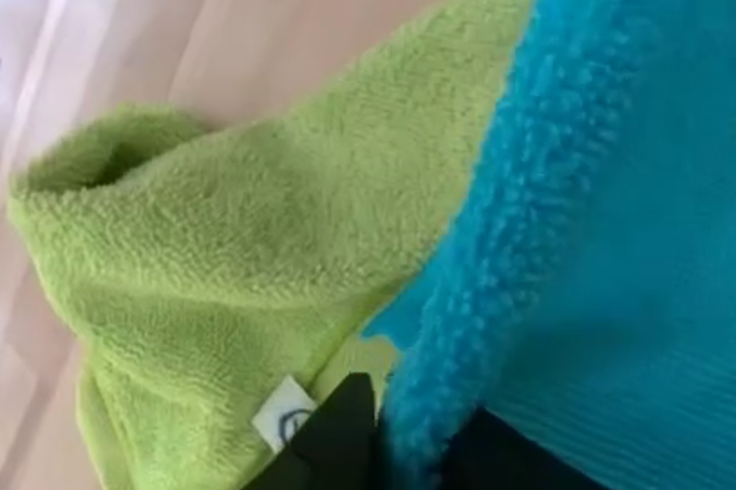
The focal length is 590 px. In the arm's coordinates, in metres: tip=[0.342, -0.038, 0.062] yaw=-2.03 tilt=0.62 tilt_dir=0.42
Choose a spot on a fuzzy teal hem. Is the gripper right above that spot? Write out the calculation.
Fuzzy teal hem: pixel (469, 349)
Going straight down, the gripper lands at: (480, 372)
Error right in the picture ≈ 0.023 m
Error up in the picture ≈ 0.012 m
Picture right, in the arm's axes = (cos(yaw), sin(yaw)) = (cos(-2.03), sin(-2.03)) = (-0.443, -0.896)
Picture up, in the arm's axes = (-sin(yaw), cos(yaw)) = (0.896, -0.443)
Move = error right · picture right + error up · picture up = 0.023 · (-0.443, -0.896) + 0.012 · (0.896, -0.443) = (0.001, -0.026) m
Target = tip + move = (0.342, -0.038) + (0.001, -0.026) = (0.343, -0.064) m
Distance to move = √(0.001² + (-0.026)²) = 0.026 m
Lined up (within 0.02 m)? 0.026 ≥ 0.02, so no
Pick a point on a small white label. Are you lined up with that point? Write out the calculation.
Small white label: pixel (283, 414)
Going straight down, the gripper lands at: (480, 372)
Error right in the picture ≈ -0.056 m
Error up in the picture ≈ -0.014 m
Picture right, in the arm's axes = (cos(yaw), sin(yaw)) = (cos(-2.03), sin(-2.03)) = (-0.443, -0.896)
Picture up, in the arm's axes = (-sin(yaw), cos(yaw)) = (0.896, -0.443)
Move = error right · picture right + error up · picture up = -0.056 · (-0.443, -0.896) + (-0.014) · (0.896, -0.443) = (0.012, 0.056) m
Target = tip + move = (0.342, -0.038) + (0.012, 0.056) = (0.354, 0.018) m
Distance to move = √(0.012² + 0.056²) = 0.057 m
Lined up (within 0.02 m)? 0.057 ≥ 0.02, so no
